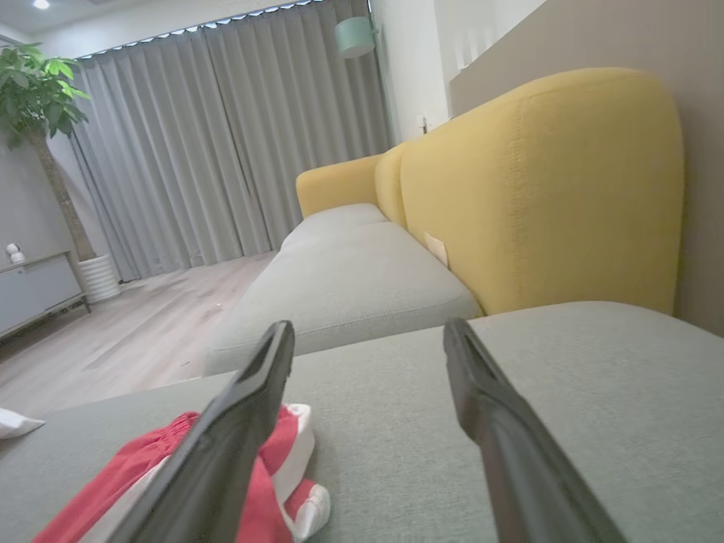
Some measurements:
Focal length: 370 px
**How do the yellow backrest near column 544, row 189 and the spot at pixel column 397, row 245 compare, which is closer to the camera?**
That would be the yellow backrest near column 544, row 189.

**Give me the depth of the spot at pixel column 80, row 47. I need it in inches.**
Approximately 133 inches.

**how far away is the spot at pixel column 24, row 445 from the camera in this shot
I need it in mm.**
It's about 402 millimeters away.

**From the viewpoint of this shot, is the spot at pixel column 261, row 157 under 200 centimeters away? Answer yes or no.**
no

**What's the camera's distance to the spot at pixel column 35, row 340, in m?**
Close to 2.38 meters.

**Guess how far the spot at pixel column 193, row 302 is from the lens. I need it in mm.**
Close to 2494 millimeters.

